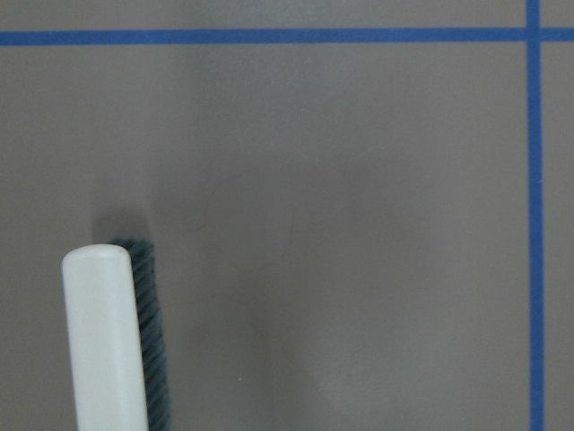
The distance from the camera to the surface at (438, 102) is 29 centimetres.
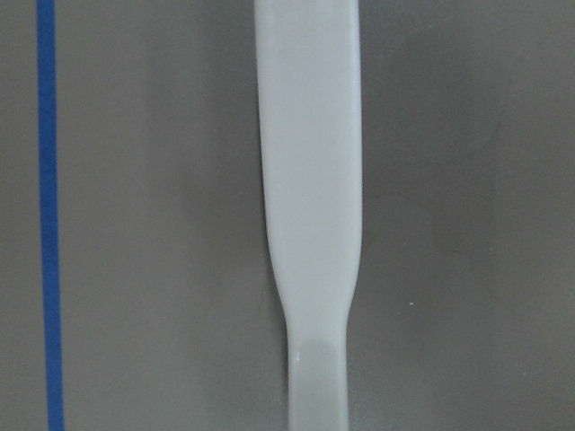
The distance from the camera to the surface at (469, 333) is 22 centimetres.
